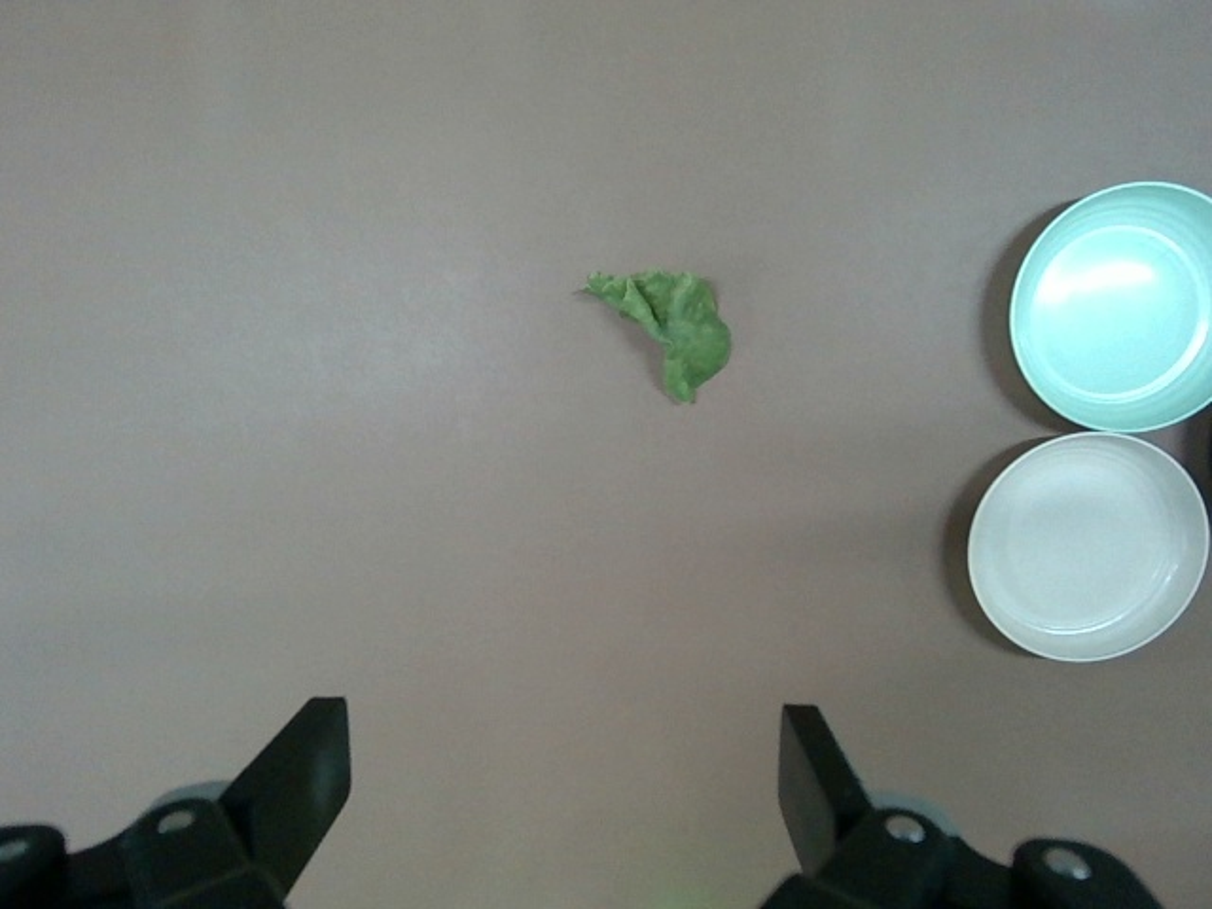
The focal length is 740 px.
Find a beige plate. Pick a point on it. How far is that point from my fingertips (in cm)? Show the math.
Where the fingertips would meet: pixel (565, 740), depth ≈ 16.4 cm
Beige plate: pixel (1091, 546), depth ≈ 62.9 cm
Forward = object depth − fingertip depth = 62.9 − 16.4 = 46.5 cm
Right of the fingertips ≈ 42.5 cm
Down from the fingertips ≈ 1.0 cm
Straight-line distance = √(forward² + right² + down²) = √(46.5² + 42.5² + 1.0²) = 63.0 cm
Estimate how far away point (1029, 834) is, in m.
0.671
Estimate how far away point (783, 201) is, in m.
0.608
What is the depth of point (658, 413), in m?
0.634
